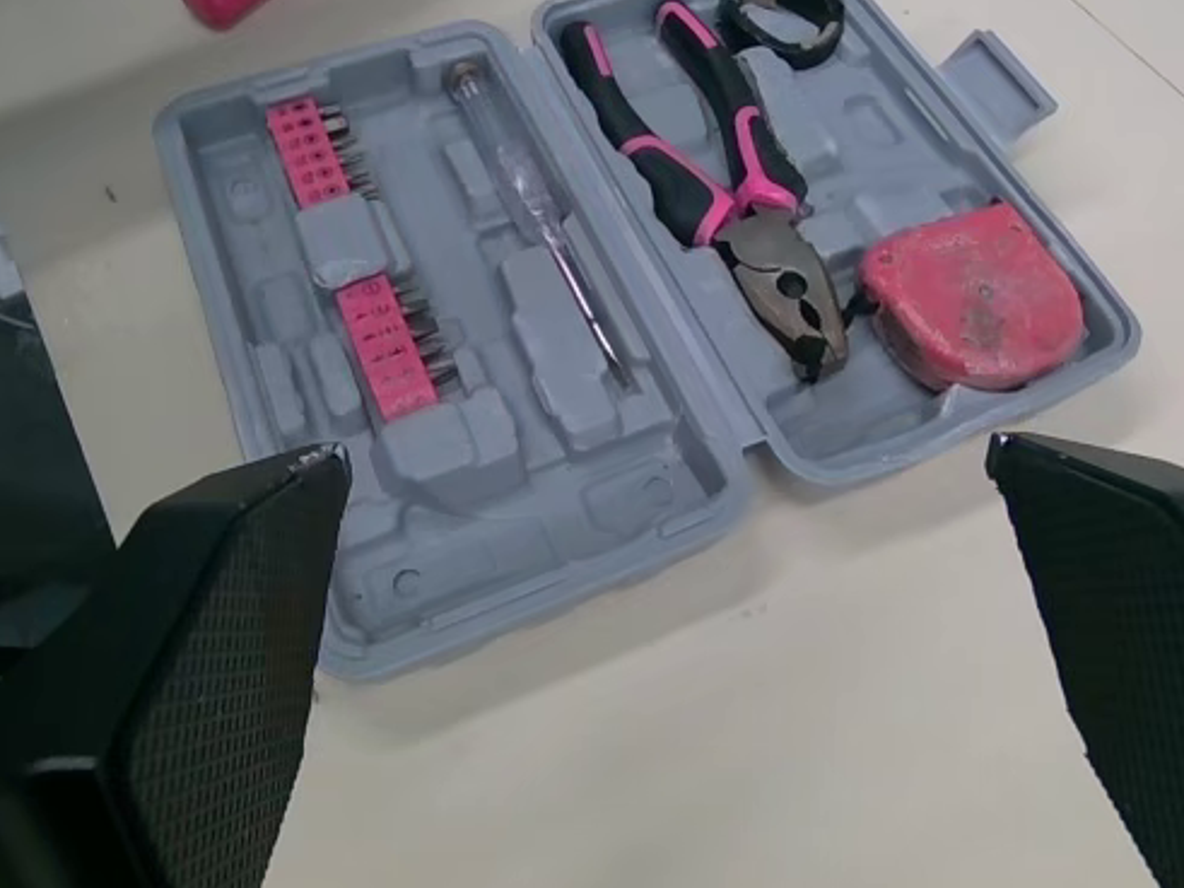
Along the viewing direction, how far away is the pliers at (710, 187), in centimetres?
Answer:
30.2 cm.
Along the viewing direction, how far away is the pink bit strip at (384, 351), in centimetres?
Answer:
27.2 cm.
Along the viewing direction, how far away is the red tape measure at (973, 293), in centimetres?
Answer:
28.2 cm.
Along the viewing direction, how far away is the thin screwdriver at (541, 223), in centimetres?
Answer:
29.9 cm.
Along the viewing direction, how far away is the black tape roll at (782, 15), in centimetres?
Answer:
35.7 cm.
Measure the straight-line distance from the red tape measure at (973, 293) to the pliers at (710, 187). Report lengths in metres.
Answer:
0.086 m.
